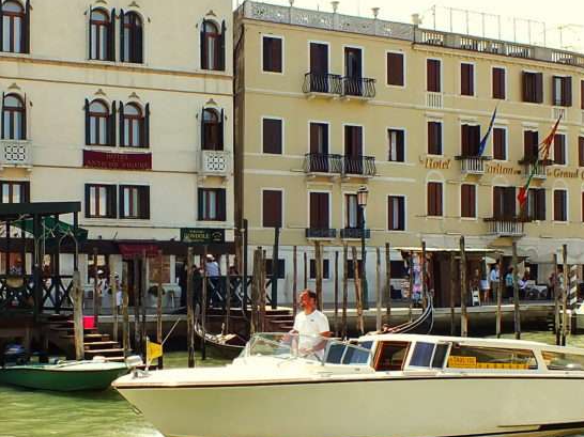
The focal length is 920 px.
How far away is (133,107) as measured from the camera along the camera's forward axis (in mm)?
30884

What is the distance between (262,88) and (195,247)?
948cm

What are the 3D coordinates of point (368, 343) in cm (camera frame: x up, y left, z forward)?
(-147, -89, 1094)

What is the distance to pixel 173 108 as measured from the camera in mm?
31346

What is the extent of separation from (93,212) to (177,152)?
3576mm

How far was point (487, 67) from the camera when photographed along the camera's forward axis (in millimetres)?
38411

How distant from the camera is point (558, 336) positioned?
85.5 feet

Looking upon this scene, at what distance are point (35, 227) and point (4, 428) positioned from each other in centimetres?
744

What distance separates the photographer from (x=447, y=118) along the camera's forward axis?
37.5 metres

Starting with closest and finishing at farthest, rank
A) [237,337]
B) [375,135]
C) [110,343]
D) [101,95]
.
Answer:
[110,343]
[237,337]
[101,95]
[375,135]

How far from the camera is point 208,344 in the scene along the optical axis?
2281 centimetres

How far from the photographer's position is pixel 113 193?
99.0ft

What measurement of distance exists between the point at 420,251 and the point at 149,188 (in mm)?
9285

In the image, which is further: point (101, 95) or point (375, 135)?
point (375, 135)

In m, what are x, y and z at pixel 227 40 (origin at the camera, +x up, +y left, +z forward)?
(6.20, 2.26, 32.24)

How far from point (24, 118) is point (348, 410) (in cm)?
2144

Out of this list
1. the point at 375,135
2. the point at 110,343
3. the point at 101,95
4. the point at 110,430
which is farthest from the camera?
the point at 375,135

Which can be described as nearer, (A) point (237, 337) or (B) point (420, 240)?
(A) point (237, 337)

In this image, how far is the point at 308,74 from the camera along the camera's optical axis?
112 ft

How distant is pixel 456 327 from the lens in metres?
29.2

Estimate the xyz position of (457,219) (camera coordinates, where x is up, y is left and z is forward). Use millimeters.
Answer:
(-54, -6542, 37405)

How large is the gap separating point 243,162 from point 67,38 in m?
7.58

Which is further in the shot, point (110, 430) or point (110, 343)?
point (110, 343)
